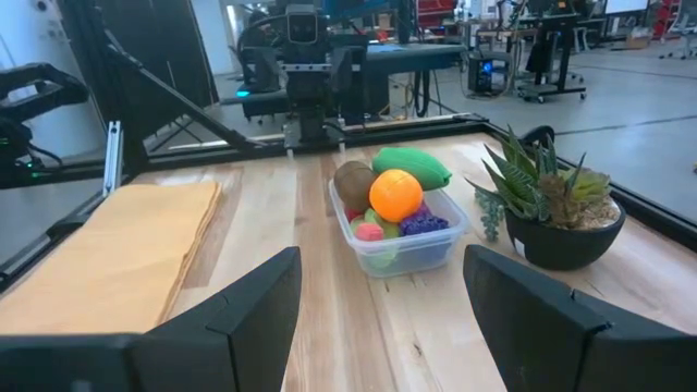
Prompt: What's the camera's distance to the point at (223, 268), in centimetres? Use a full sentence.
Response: Looking through the camera, the point at (223, 268) is about 39.5 cm away.

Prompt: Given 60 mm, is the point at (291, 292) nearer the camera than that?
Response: No

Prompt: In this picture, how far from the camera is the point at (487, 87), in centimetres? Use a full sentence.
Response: Measured from the camera, the point at (487, 87) is 511.9 cm away.

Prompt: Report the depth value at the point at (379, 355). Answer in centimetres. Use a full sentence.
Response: From where the picture was taken, the point at (379, 355) is about 27.3 cm away.

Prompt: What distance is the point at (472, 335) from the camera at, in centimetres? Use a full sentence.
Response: The estimated depth of the point at (472, 335) from the camera is 28.3 cm.

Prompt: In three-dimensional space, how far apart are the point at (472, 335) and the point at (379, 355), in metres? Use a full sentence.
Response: The estimated distance from the point at (379, 355) to the point at (472, 335) is 0.077 m.

